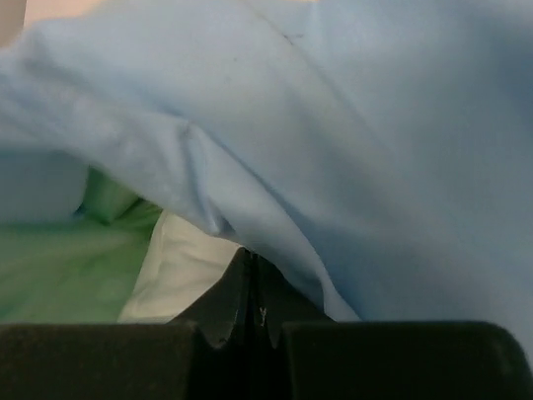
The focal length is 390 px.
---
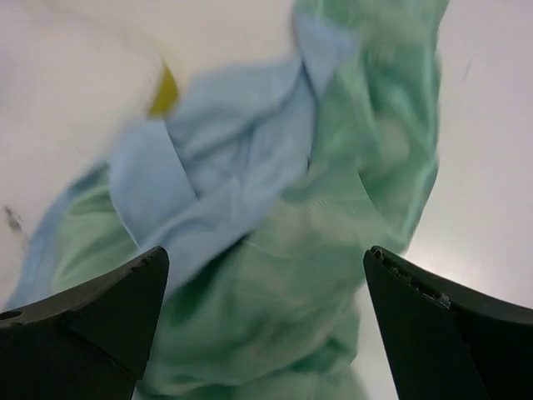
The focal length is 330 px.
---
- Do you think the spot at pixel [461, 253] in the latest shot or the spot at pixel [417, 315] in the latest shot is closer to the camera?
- Going with the spot at pixel [417, 315] in the latest shot.
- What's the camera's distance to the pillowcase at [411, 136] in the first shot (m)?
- It's about 0.172 metres away.
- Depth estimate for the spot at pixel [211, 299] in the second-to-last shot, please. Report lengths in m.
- Depth: 0.094 metres.
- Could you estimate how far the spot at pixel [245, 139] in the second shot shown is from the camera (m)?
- It's 0.278 metres away.
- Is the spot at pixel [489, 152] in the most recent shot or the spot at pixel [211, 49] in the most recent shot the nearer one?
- Going with the spot at pixel [489, 152] in the most recent shot.
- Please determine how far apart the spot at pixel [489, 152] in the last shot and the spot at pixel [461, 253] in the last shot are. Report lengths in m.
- It comes to 0.096 metres.
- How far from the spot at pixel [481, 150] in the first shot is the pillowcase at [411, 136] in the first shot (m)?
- 0.029 metres or so.
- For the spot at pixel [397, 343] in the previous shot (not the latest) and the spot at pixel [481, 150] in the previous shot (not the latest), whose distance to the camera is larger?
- That would be the spot at pixel [481, 150] in the previous shot (not the latest).
